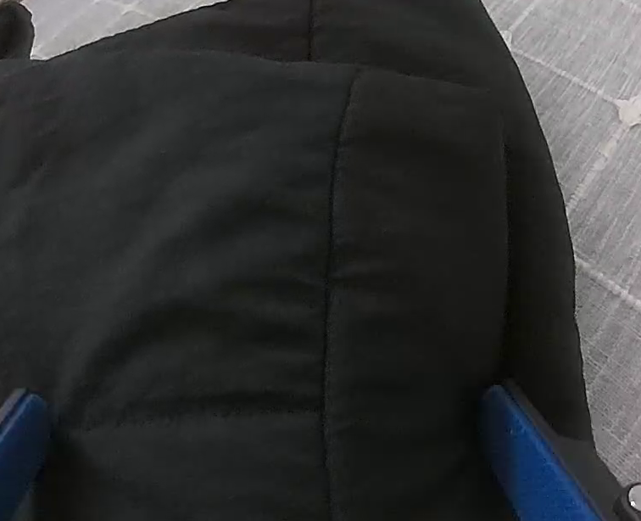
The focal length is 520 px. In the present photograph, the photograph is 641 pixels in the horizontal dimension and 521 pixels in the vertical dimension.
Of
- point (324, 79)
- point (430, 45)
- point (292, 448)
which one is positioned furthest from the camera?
point (430, 45)

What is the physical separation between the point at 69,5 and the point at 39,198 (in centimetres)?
40.9

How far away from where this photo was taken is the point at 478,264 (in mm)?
108

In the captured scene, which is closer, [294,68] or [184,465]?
[184,465]

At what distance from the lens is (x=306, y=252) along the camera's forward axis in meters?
0.10

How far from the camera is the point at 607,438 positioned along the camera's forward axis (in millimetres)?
120

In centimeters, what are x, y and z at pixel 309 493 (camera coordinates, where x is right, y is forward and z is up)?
(-0.1, 8.8, -4.2)

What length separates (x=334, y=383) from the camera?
95 mm

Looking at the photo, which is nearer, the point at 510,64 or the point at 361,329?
the point at 361,329

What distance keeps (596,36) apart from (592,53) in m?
0.01

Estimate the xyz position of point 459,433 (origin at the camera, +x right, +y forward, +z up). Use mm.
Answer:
(28, 98, -34)

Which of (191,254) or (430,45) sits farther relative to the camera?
(430,45)

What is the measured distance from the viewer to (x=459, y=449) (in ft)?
0.32

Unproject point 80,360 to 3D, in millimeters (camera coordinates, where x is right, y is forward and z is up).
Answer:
(-53, 107, -23)

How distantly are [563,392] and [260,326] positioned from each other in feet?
0.22

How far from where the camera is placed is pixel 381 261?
10.4 centimetres

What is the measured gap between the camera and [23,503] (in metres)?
0.09

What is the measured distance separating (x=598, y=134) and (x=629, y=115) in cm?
1.8

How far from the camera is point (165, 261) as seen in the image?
0.11m

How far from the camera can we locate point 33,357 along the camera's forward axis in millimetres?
111

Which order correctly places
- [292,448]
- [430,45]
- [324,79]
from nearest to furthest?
[292,448] < [324,79] < [430,45]

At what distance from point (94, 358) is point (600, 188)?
0.535 feet
